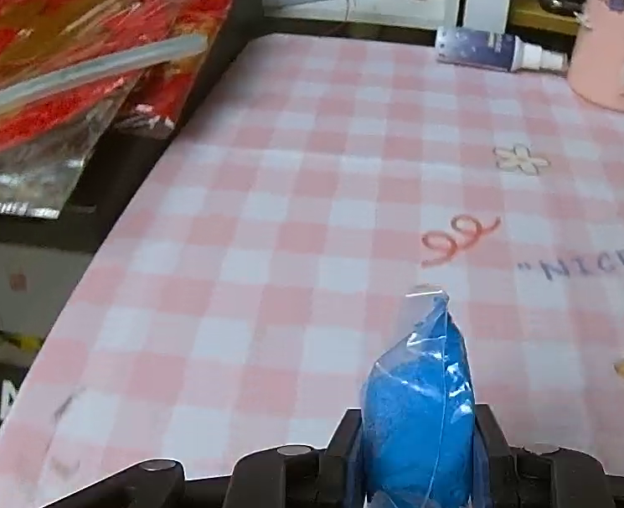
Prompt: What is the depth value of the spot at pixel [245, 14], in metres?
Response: It's 0.568 m away.

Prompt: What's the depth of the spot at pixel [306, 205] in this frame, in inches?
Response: Somewhere near 15.3 in.

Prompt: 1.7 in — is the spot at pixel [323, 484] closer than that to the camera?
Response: nope

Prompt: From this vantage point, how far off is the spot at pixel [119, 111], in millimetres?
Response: About 409 mm from the camera.

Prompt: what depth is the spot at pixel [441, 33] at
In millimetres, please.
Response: It's roughly 535 mm from the lens.

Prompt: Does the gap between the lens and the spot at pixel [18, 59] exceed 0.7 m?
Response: nope

